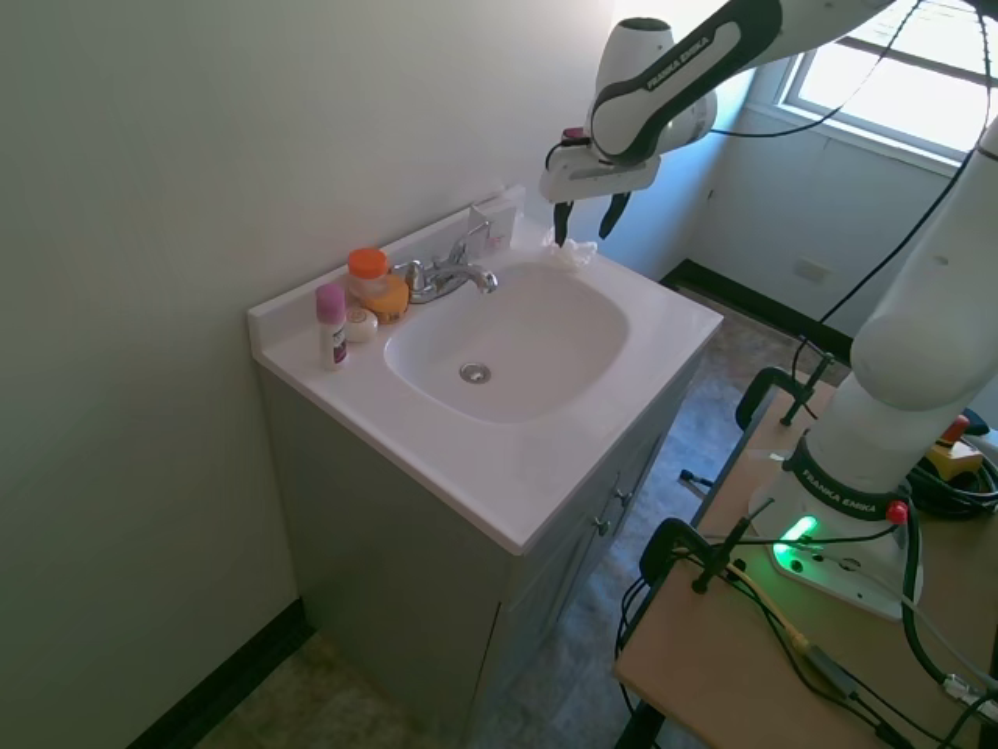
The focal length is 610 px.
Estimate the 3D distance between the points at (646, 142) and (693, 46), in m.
0.114
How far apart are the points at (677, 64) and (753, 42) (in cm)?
8.2
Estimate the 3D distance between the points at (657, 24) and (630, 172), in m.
0.219
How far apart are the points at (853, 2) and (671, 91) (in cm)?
18.1
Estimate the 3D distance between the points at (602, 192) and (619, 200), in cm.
5.4
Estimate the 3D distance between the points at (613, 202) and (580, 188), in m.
0.097
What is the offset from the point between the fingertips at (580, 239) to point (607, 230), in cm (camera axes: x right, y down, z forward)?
4.5, -1.5, -0.6
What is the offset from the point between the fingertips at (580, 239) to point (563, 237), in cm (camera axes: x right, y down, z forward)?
-3.4, 0.6, -3.8
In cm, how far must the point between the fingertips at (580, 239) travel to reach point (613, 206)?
7.8
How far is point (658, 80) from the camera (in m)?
0.688
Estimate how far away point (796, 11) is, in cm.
59.4
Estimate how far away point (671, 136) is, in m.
0.762
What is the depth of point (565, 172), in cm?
90.4
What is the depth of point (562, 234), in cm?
101.1
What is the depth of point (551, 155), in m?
0.889
